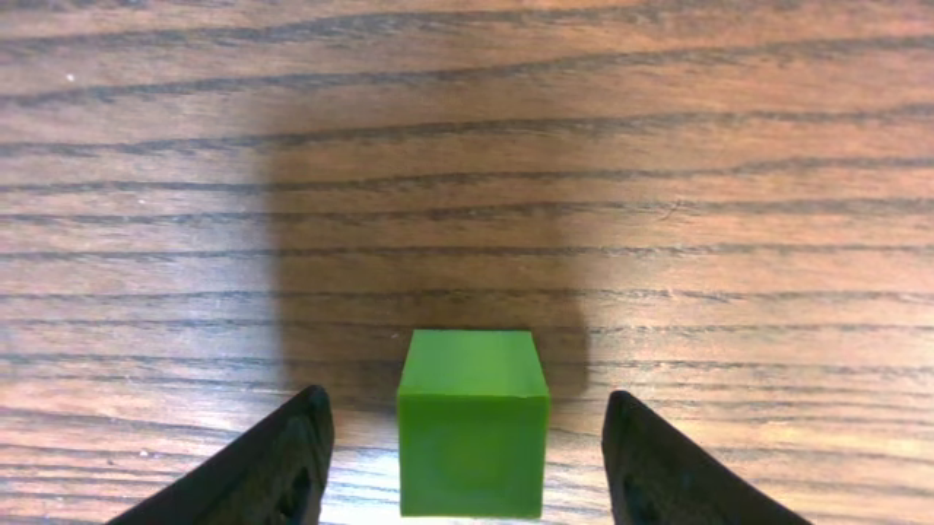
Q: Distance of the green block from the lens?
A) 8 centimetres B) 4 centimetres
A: A) 8 centimetres
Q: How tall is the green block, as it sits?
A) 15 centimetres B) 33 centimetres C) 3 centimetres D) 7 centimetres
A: C) 3 centimetres
